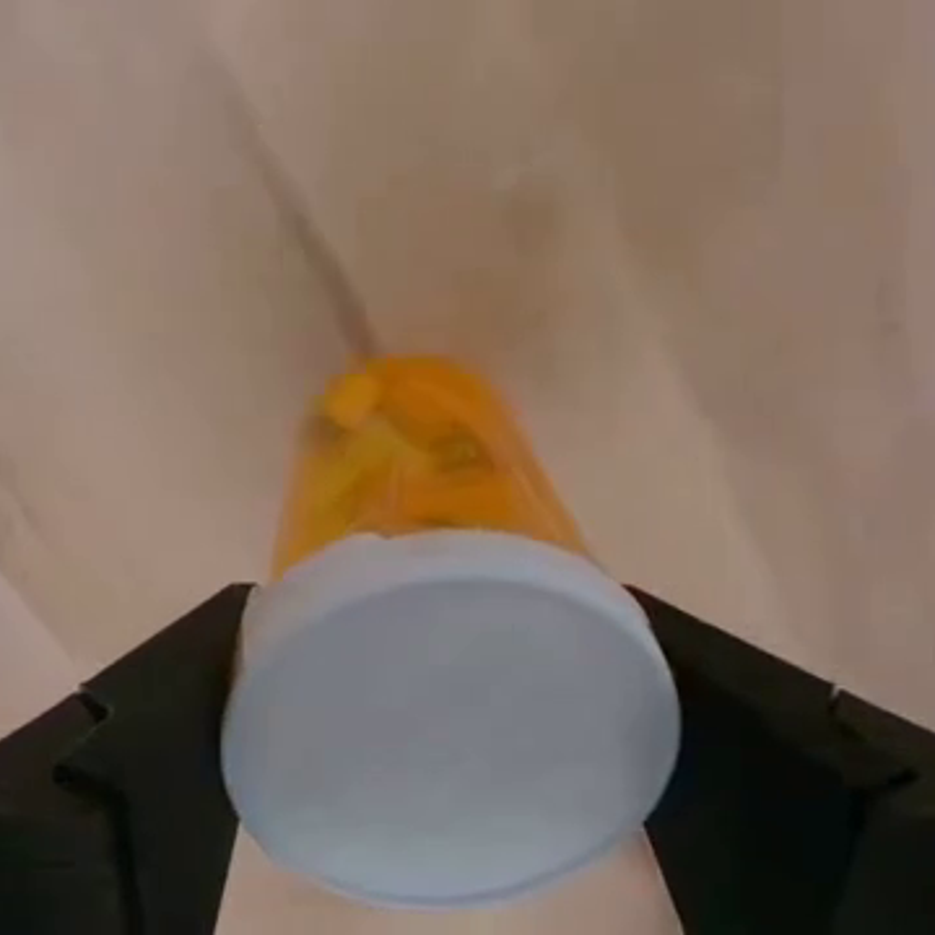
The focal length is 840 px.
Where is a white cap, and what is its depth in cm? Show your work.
Location: (450, 731)
Edges: (225, 732), (677, 705)
Apparent size = sqrt((677 - 225)^2 + (732 - 705)^2) = 453 px
Actual size ≈ 4.1 cm
Depth = focal length * actual size / apparent size = 840 * 4.1 / 453 = 7.6 cm
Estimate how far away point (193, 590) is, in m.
0.18
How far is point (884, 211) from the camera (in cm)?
14.0
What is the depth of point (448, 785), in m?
0.08
